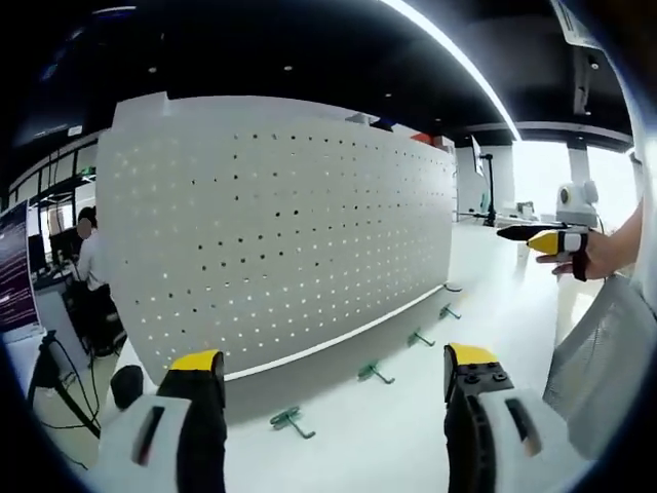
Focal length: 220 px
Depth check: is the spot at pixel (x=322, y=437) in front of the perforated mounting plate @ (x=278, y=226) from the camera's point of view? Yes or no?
Yes.
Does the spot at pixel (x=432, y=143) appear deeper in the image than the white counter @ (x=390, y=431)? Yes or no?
Yes.
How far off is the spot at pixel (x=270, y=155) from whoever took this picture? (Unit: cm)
Looks like 24.8 centimetres.
